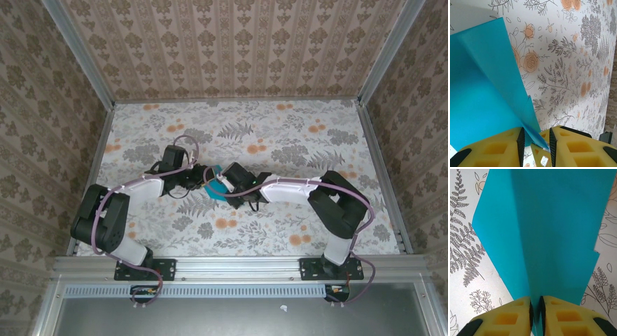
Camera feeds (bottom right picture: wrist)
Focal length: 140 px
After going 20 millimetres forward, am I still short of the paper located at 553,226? yes
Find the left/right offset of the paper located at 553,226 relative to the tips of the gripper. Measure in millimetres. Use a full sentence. Lining my fingers up with the paper located at 553,226 takes a sideways move of 12 millimetres to the right.
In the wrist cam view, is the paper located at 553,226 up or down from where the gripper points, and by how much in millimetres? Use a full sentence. For the arm to point straight at the paper located at 553,226, its up/down shift in the gripper's own frame is 40 millimetres up.
